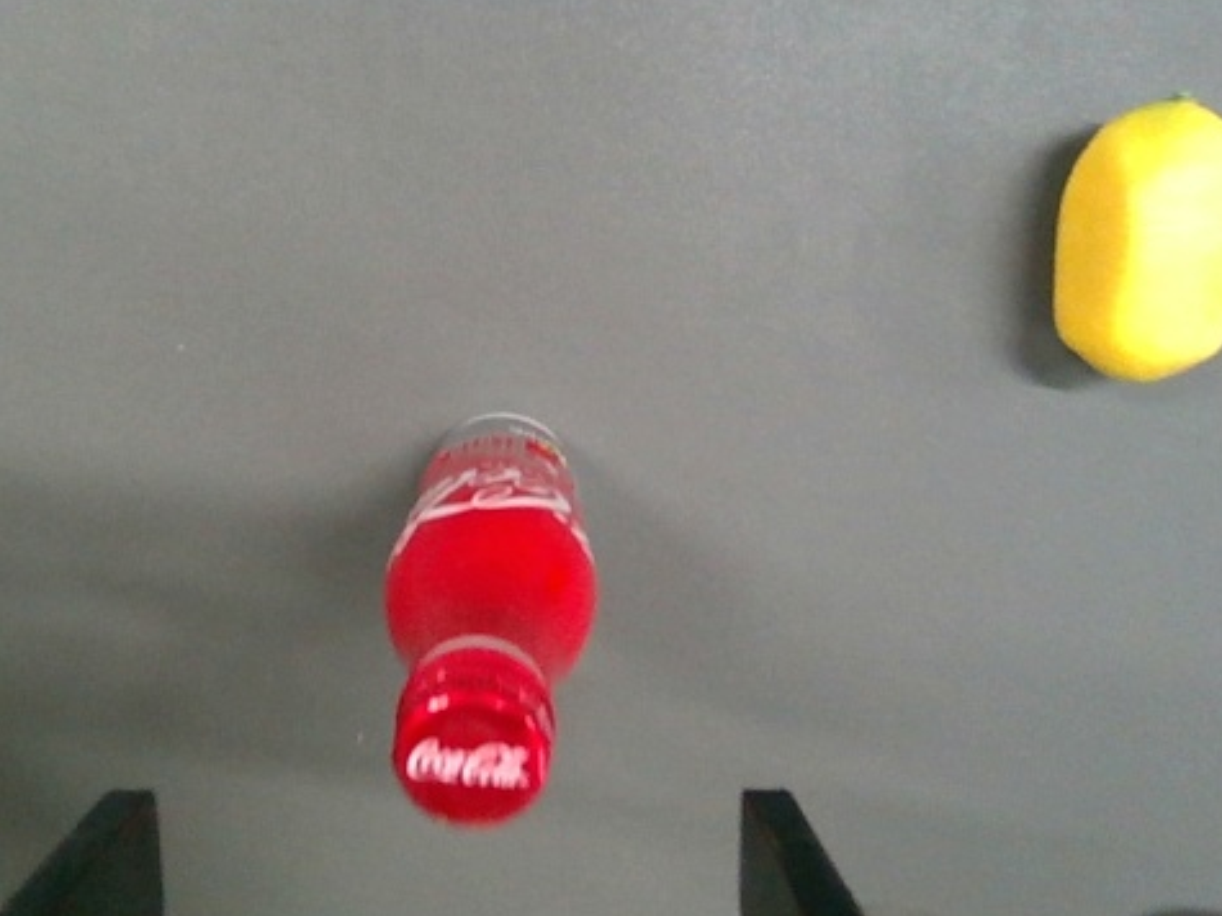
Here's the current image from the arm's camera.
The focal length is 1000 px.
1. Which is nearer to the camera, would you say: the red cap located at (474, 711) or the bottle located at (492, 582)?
Looks like the red cap.
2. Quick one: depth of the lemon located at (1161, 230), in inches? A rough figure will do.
11in from the camera.
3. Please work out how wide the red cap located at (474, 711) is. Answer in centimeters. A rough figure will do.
roughly 3cm
